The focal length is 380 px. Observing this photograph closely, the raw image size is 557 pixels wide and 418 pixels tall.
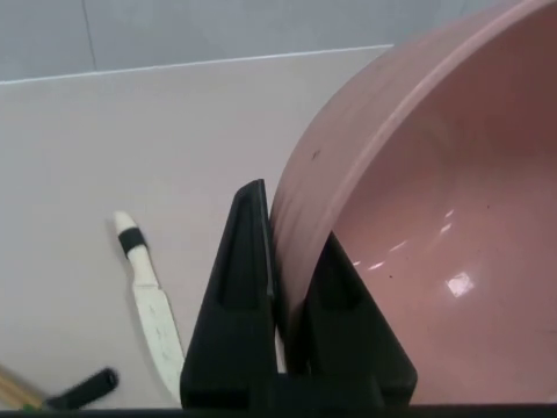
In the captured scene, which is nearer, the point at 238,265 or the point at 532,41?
the point at 238,265

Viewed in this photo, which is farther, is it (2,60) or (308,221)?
(2,60)

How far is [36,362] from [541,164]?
1.125 ft

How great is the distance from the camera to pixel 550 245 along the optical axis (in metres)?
0.15

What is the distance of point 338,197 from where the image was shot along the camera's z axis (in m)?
0.07

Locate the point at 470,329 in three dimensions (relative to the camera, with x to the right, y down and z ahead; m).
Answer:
(0.074, 0.047, 0.154)

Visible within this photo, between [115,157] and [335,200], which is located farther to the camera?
[115,157]

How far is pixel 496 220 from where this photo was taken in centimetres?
15.8

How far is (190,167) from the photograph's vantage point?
489 mm

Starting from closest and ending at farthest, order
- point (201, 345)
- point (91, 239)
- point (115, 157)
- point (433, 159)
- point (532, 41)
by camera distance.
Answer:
point (201, 345)
point (532, 41)
point (433, 159)
point (91, 239)
point (115, 157)

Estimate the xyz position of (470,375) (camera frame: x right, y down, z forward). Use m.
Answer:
(0.071, 0.062, 0.146)

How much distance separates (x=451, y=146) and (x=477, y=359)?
3.17 inches

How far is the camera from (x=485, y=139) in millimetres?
145

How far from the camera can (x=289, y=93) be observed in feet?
2.22

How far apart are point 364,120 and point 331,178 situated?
0.53 inches

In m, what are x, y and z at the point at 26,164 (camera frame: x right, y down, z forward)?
(-0.307, -0.054, 0.432)

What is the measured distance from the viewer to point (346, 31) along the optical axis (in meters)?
0.80

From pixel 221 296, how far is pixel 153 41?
63.1cm

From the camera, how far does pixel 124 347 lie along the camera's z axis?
303 millimetres

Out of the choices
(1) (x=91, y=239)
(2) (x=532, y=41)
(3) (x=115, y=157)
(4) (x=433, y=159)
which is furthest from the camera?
(3) (x=115, y=157)

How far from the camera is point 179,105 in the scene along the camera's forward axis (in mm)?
586

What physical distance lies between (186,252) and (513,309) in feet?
0.98

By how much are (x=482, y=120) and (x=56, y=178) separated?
0.44 meters
